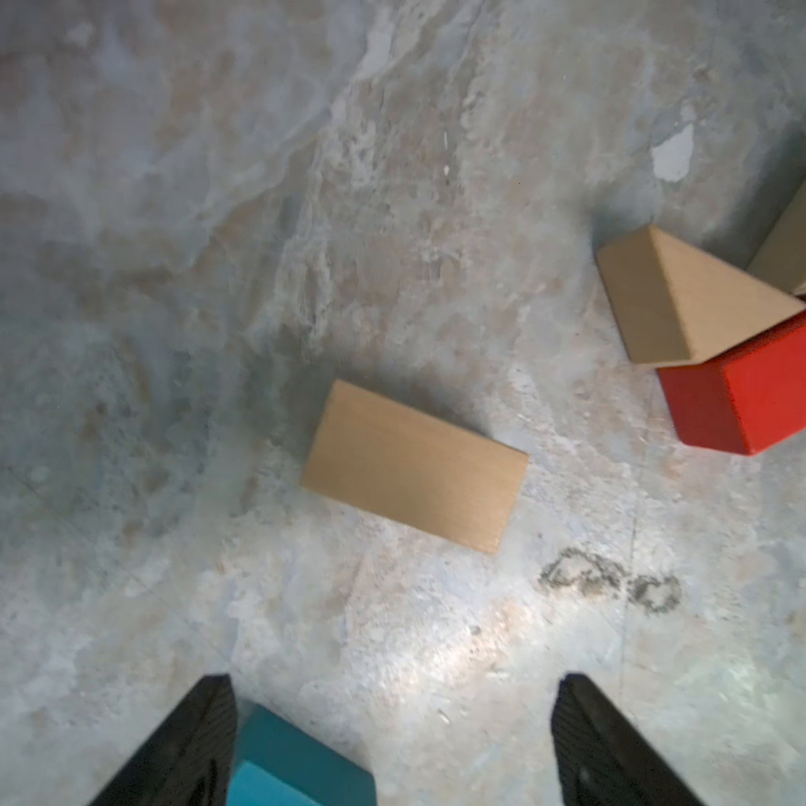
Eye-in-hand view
Because of the red block seen at (788,371), which side of the frame is the risky lane, right or left?
=> right
If the gripper's shell got scuffed by the tan wedges, which side, left or right in the camera's view, would the scuff least likely be on?
=> left
Which way would a fan aimed from the tan wedges at the small teal block seen at (301,779) push the air, right or left as seen by the camera?
=> left
If the photo were flipped vertically, which side would the red block seen at (788,371) be on, right or left?
=> right
